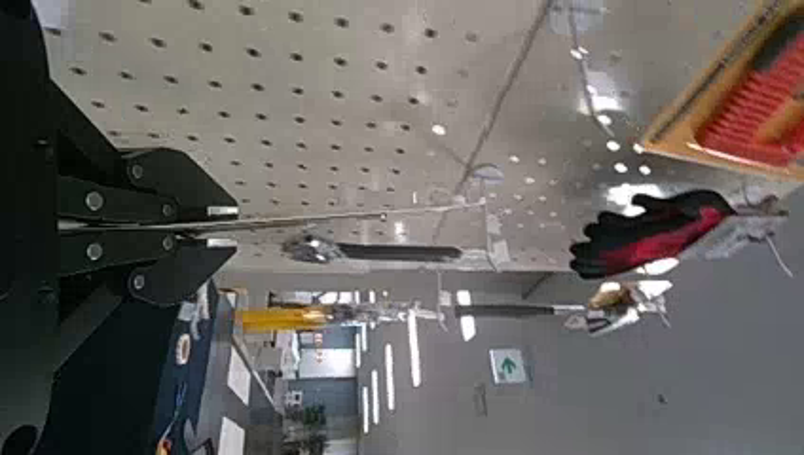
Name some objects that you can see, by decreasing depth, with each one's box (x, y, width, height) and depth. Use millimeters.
- green exit sign: [489, 349, 38, 36], 2838 mm
- tape roll: [174, 334, 18, 32], 1620 mm
- black and red glove: [571, 190, 165, 89], 377 mm

